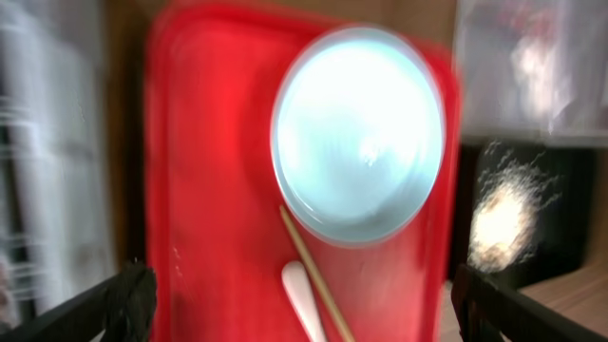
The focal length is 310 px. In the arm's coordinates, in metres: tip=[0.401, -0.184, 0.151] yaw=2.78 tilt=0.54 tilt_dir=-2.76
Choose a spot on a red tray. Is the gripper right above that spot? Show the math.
Red tray: pixel (224, 50)
Spot straight below the gripper: (220, 195)
Gap right in the picture ≈ 0.004 m
Gap up in the picture ≈ 0.109 m
Picture right, in the arm's axes = (cos(yaw), sin(yaw)) = (cos(2.78), sin(2.78)) = (-0.935, 0.354)
Picture up, in the arm's axes = (-sin(yaw), cos(yaw)) = (-0.354, -0.935)
Move = gap right * picture right + gap up * picture up = 0.004 * (-0.935, 0.354) + 0.109 * (-0.354, -0.935) = (-0.042, -0.100) m
Goal = tip + move = (0.401, -0.184) + (-0.042, -0.100) = (0.359, -0.284) m
Length of the move = sqrt((-0.042)^2 + (-0.100)^2) = 0.108 m
Lined up (within 0.02 m)? 0.108 >= 0.02, so no
